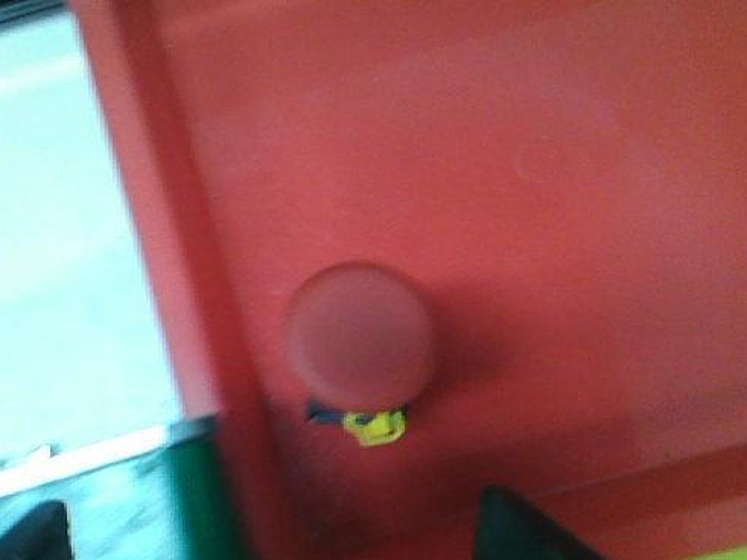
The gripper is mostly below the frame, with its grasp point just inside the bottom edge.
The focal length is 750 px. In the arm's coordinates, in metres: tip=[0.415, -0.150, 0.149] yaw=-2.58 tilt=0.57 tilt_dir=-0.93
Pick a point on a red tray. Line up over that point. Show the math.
Red tray: pixel (545, 159)
Going straight down, the gripper lands at: (309, 528)
Error right in the image ≈ 0.085 m
Error up in the image ≈ 0.122 m
Image right, in the arm's axes = (cos(yaw), sin(yaw)) = (cos(-2.58), sin(-2.58)) = (-0.846, -0.533)
Image up, in the arm's axes = (-sin(yaw), cos(yaw)) = (0.533, -0.846)
Move = error right × image right + error up × image up = 0.085 × (-0.846, -0.533) + 0.122 × (0.533, -0.846) = (-0.007, -0.149) m
Goal = tip + move = (0.415, -0.150) + (-0.007, -0.149) = (0.408, -0.299) m
Length of the move = √((-0.007)² + (-0.149)²) = 0.149 m
Lined up before moving (within 0.02 m)? 0.149 ≥ 0.02, so no
